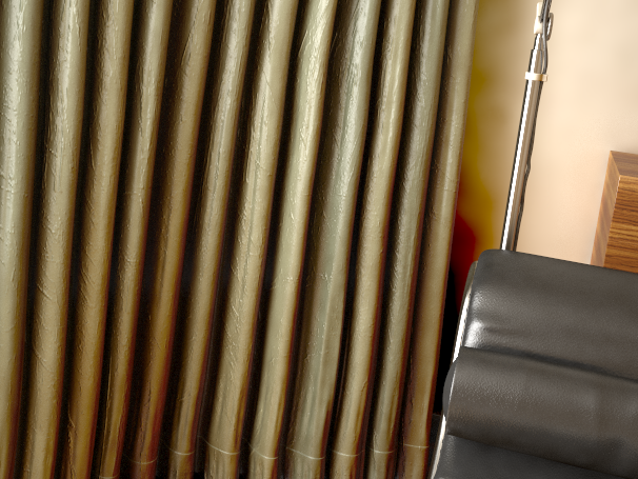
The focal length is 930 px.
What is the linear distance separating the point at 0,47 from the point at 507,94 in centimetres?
131

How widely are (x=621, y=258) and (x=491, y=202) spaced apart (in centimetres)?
54

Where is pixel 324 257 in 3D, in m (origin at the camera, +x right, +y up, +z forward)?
(0.01, -0.04, 2.19)

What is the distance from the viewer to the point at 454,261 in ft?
8.35

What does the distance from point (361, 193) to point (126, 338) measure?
2.08ft

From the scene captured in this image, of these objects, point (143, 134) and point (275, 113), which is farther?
point (275, 113)

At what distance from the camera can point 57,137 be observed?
1751 mm

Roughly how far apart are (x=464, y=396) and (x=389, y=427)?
1.01 meters

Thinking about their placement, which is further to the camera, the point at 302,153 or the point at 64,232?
the point at 302,153

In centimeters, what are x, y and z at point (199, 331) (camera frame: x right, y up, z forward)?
(-27, -20, 212)

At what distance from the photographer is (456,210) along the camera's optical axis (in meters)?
2.51

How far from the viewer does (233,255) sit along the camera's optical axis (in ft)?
7.02

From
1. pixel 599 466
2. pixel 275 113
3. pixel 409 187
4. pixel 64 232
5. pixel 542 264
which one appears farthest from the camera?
pixel 409 187

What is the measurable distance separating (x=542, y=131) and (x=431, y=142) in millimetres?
386

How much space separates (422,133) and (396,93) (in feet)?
0.41

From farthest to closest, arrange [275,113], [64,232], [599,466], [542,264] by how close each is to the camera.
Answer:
[275,113], [64,232], [542,264], [599,466]

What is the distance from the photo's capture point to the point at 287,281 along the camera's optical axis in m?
2.14

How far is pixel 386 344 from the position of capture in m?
2.29

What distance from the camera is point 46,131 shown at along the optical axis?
1760 mm

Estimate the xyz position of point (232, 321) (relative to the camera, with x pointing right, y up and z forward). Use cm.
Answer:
(-20, -19, 217)

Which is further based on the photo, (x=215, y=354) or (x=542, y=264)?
(x=215, y=354)

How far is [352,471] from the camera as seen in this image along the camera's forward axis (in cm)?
231

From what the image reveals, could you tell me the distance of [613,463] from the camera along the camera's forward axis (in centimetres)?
132
